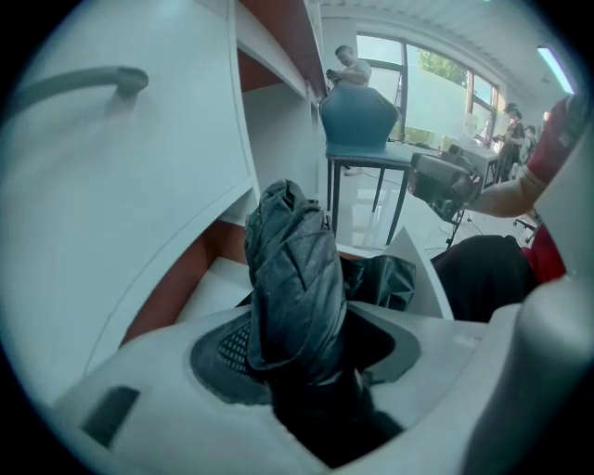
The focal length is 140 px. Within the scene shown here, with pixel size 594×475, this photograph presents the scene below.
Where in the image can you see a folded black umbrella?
[295,277]

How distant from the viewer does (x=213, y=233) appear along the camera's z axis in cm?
21.4

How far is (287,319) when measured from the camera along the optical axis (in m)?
0.081

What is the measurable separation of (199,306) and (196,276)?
0.051m

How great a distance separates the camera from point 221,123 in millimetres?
96

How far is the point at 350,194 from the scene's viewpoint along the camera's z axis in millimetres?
1254

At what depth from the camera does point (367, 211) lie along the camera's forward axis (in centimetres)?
106.4

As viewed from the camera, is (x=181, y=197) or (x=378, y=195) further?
(x=378, y=195)

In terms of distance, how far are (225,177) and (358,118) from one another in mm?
917

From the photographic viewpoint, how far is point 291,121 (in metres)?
0.481

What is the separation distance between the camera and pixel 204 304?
18.3 cm

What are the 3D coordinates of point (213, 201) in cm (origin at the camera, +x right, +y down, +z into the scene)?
(-7.6, -3.0, 11.1)

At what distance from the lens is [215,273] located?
22.5cm

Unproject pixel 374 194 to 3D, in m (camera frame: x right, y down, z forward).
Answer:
(0.738, -0.407, 1.247)

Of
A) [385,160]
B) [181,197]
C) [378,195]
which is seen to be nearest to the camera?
[181,197]

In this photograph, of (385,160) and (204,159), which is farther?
(385,160)

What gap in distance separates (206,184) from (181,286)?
6.88 inches

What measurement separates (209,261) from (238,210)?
12.2cm
